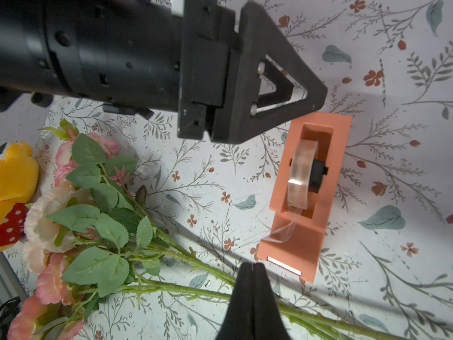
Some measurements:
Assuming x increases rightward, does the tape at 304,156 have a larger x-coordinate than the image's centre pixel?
Yes.
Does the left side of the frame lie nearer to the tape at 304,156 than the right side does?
No.
